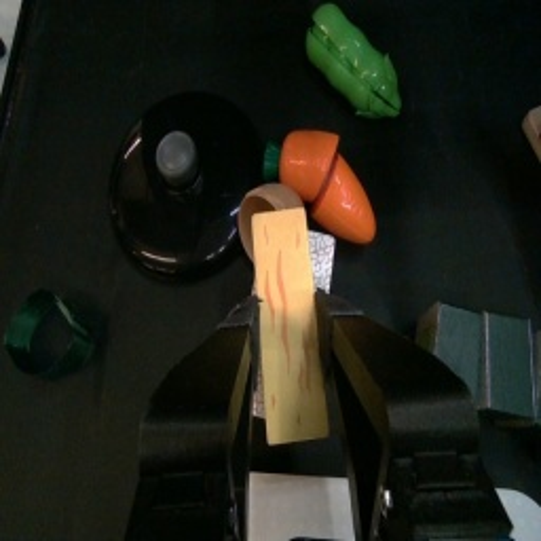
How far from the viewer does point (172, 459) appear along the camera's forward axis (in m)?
0.071

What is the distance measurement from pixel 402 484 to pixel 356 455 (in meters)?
0.037

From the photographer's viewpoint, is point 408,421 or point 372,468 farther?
point 372,468

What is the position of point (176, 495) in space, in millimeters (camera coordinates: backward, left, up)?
(-69, 20, -36)

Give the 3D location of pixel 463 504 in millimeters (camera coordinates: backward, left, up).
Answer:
(-66, -39, -36)

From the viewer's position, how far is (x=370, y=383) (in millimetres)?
83

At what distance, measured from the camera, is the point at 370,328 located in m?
0.104

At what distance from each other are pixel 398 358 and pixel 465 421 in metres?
0.020

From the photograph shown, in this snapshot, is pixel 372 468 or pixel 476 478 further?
pixel 372 468

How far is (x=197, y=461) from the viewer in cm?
7.1

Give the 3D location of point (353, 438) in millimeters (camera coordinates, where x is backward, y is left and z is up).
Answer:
(-108, -27, -42)

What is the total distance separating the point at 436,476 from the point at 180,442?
0.055 meters

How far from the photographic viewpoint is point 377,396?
79mm

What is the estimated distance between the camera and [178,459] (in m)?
0.071

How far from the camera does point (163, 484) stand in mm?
71

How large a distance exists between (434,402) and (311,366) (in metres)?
0.060

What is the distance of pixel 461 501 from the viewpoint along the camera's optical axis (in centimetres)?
6.7

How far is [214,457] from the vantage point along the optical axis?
7.1 centimetres

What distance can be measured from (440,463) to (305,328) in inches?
2.65

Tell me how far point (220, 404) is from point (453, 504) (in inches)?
2.00

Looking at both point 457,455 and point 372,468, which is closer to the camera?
point 457,455
